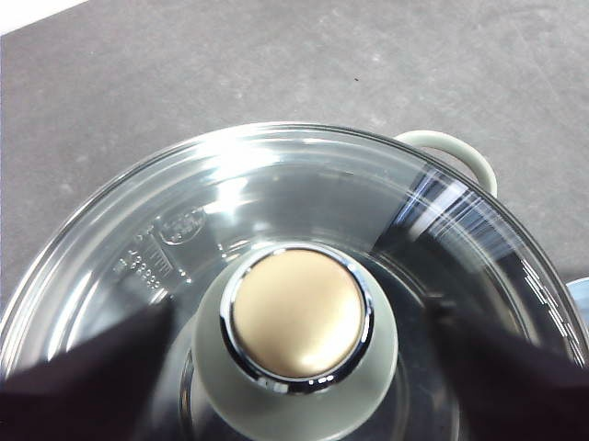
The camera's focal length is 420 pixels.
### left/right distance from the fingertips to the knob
left: 0.001 m

